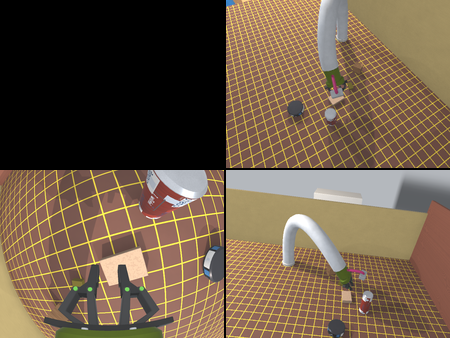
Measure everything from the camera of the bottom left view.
In this image, the depth of the can near (170, 191) is roughly 55 millimetres.
Seen from the camera, the block near (57, 314) lies further off than the box near (127, 259) by about 42 millimetres.
The estimated depth of the spot at pixel (61, 186) from the camera is 190 millimetres.
Comparing how far the spot at pixel (40, 216) and the spot at pixel (138, 215) are from the camera, the farther is the spot at pixel (40, 216).
From the lens, the spot at pixel (187, 210) is about 159 millimetres away.
The spot at pixel (145, 190) appears at a camera distance of 97 millimetres.
The box near (127, 259) and the can near (170, 191) sit about 135 millimetres from each other.
The camera sees the spot at pixel (157, 244) at a depth of 185 millimetres.
